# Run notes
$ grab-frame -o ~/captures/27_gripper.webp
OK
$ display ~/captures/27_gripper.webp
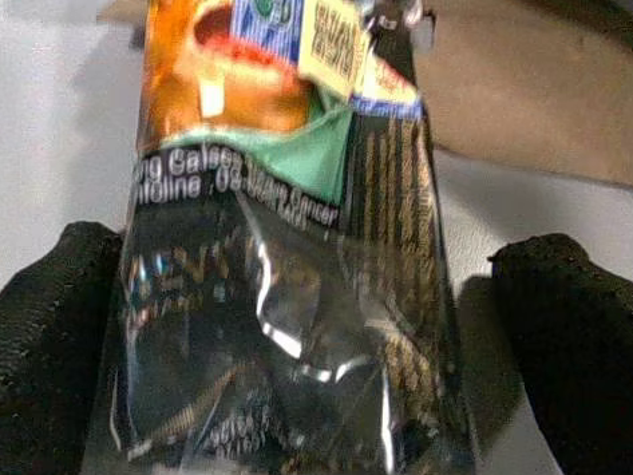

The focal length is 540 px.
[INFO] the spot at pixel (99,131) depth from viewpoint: 4.3in
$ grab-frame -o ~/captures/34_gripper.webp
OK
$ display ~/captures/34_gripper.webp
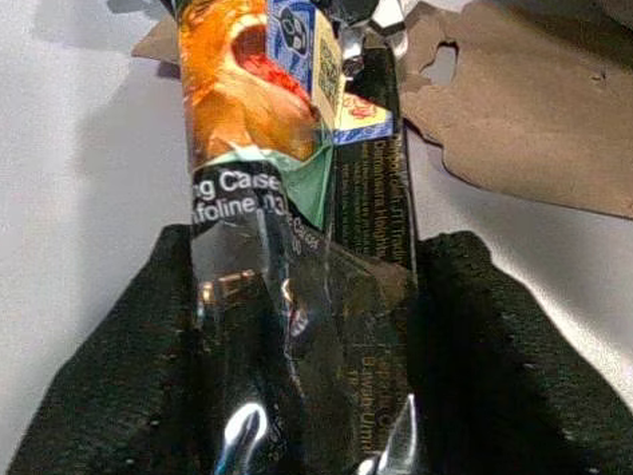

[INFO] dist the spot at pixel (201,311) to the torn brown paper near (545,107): 4.3in
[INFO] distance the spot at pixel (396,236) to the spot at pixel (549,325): 1.2in
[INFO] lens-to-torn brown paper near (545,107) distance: 5.6in
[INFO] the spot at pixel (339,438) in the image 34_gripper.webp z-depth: 2.8in
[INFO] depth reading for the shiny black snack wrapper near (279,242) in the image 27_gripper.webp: 3.0in
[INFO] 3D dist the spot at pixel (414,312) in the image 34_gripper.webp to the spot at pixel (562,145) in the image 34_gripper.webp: 3.0in
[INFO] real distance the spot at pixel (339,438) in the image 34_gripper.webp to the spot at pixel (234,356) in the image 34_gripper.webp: 0.7in
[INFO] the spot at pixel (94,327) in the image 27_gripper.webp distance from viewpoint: 3.1in
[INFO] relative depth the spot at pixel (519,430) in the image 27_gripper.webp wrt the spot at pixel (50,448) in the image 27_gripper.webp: 1.0in
